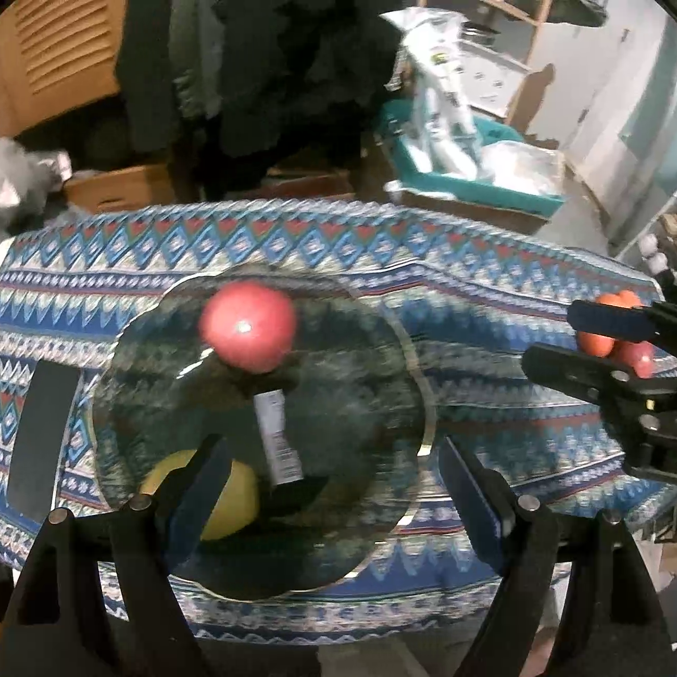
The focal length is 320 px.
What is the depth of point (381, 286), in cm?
29.1
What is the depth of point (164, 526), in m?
0.063
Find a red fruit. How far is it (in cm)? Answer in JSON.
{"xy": [247, 321], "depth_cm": 20.8}
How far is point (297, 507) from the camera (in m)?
0.218
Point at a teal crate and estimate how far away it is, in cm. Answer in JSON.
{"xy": [394, 111], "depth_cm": 46.9}
